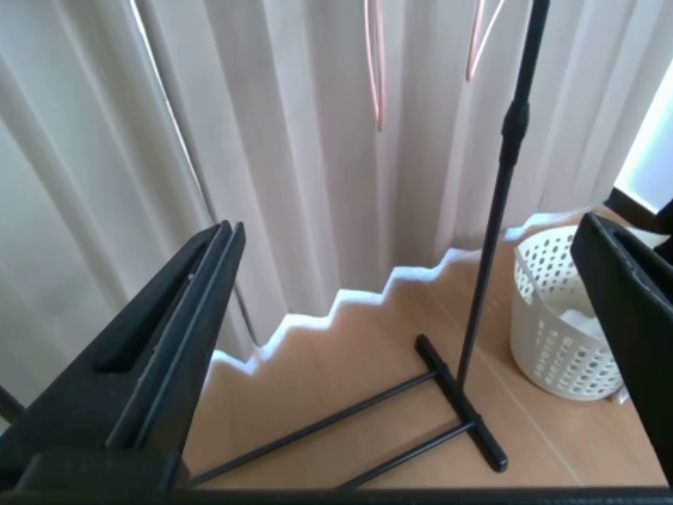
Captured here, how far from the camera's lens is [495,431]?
3.654 feet

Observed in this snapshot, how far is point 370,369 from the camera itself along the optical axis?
4.147 ft

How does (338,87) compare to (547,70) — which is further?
(547,70)

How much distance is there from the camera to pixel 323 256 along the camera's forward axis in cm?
119.7

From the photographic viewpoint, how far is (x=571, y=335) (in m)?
0.945

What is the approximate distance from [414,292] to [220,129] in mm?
813

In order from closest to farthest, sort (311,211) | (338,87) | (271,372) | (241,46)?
(241,46), (338,87), (311,211), (271,372)

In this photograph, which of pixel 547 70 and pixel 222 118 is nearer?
pixel 222 118

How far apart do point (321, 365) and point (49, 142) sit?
0.824m

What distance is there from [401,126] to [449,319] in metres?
0.593

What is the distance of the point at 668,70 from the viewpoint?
50.66 inches

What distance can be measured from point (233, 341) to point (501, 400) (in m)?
0.712

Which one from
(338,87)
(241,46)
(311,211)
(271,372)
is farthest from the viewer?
(271,372)

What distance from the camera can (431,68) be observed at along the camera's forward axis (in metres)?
1.005

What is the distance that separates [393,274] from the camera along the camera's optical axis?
149.6cm

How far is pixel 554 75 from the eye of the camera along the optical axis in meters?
1.143

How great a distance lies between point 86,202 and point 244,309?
444 millimetres

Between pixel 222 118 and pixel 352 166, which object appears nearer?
pixel 222 118

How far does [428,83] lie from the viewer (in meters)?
1.031

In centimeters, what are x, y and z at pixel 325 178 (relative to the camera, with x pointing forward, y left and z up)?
(109.7, 2.2, 17.5)

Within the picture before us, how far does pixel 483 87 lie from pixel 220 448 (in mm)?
1087

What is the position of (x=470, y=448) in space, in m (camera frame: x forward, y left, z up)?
(1.089, -0.325, -0.474)

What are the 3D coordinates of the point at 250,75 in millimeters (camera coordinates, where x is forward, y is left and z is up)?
(837, 152, 317)
